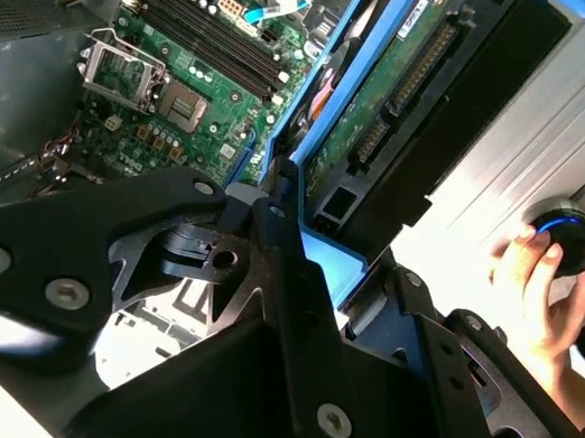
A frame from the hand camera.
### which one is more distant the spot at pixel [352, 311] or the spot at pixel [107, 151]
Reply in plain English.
The spot at pixel [107, 151] is more distant.

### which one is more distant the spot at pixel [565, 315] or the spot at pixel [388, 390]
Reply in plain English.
The spot at pixel [565, 315] is more distant.

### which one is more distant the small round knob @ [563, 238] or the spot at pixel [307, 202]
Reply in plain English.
The small round knob @ [563, 238] is more distant.

